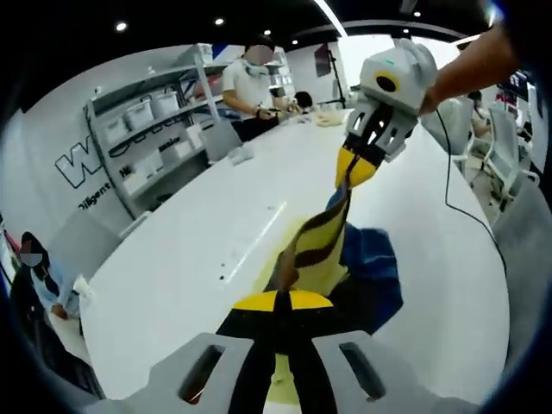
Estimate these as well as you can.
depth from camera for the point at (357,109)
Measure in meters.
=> 0.190 meters
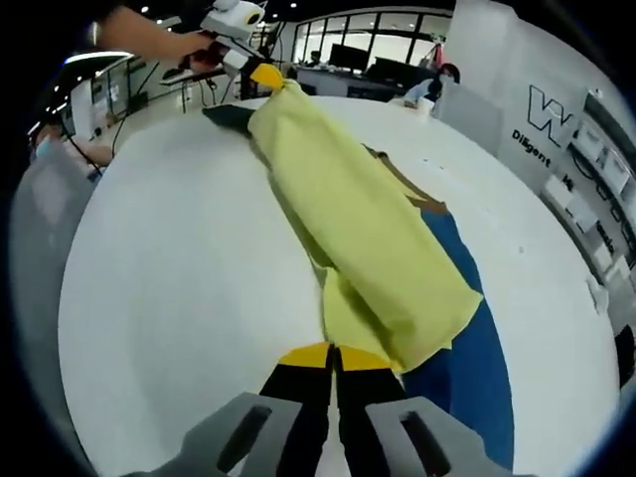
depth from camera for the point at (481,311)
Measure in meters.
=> 0.144 meters
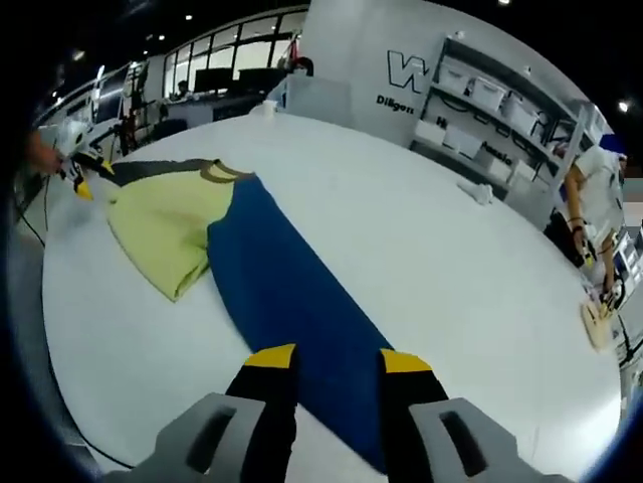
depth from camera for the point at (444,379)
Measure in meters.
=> 0.167 meters
